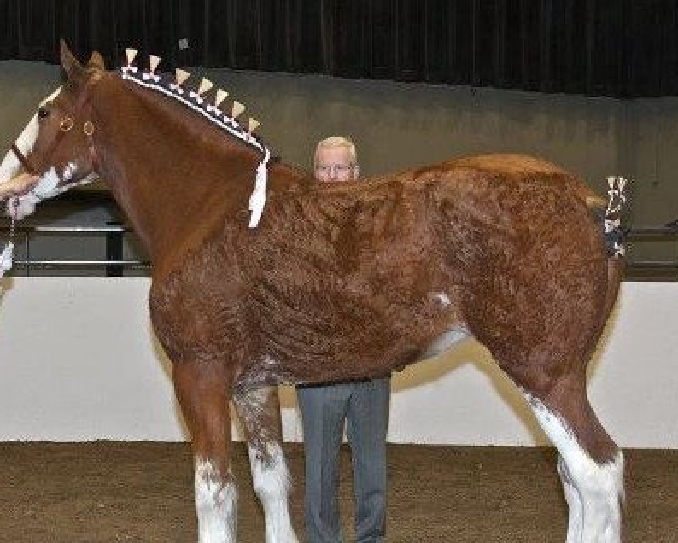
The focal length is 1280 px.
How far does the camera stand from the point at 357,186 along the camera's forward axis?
159 inches

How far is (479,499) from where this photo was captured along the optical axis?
258 inches

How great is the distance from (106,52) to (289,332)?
979 centimetres

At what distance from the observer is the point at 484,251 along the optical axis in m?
3.81

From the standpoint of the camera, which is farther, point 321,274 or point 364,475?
point 364,475

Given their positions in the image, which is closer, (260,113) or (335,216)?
(335,216)

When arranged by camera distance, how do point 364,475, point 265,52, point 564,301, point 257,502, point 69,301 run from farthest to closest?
1. point 265,52
2. point 69,301
3. point 257,502
4. point 364,475
5. point 564,301

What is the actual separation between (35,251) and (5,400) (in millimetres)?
5663

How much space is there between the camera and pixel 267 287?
4042 millimetres

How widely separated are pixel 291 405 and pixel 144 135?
3741 mm

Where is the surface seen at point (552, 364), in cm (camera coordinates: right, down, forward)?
(63, 27, 378)

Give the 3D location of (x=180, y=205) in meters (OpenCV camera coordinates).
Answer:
(-0.55, -0.23, 4.41)

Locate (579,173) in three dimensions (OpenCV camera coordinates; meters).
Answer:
(3.05, -1.25, 16.35)

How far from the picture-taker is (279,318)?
4.05m

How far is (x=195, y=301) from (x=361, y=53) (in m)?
10.6

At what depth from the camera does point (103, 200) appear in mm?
13777

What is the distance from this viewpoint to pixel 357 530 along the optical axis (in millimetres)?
5012

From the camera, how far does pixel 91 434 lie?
27.0ft

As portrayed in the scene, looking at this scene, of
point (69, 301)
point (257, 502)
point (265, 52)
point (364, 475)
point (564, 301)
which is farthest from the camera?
point (265, 52)

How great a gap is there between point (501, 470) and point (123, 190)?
3619 millimetres

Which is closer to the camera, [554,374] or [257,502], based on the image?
[554,374]

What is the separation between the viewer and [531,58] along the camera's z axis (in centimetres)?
1518

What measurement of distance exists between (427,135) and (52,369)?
8047 mm
